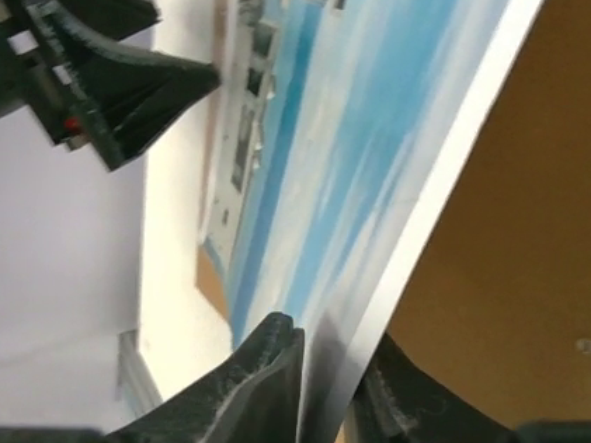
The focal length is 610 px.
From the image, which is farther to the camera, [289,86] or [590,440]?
[289,86]

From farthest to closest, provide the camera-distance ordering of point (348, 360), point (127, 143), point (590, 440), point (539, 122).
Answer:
point (127, 143) → point (539, 122) → point (348, 360) → point (590, 440)

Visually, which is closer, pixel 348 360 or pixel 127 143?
pixel 348 360

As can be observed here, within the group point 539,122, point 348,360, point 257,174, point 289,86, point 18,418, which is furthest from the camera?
point 18,418

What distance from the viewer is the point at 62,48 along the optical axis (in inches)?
11.37

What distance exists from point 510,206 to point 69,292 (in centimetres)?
51.6

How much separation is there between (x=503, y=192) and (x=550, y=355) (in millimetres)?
51

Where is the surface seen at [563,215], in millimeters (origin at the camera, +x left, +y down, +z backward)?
(-75, -2, -167)

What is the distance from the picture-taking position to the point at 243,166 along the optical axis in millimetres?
332

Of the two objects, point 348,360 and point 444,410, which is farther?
point 348,360

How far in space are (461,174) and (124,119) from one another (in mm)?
201

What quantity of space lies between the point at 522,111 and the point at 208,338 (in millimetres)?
303

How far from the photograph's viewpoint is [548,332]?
0.569 feet

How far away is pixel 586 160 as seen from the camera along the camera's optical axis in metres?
0.160

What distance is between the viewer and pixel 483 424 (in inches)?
3.03

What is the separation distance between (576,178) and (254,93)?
0.626 ft

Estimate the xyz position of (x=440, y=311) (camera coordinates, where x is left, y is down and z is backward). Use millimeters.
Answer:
(-52, 32, -213)

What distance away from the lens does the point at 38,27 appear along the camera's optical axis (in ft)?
0.924

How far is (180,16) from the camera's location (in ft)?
1.404

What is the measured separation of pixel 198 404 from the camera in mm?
87

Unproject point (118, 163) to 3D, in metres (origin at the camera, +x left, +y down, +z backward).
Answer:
(0.094, -0.031, -0.336)

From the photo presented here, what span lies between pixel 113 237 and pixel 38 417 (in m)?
0.217

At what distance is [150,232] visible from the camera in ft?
1.758
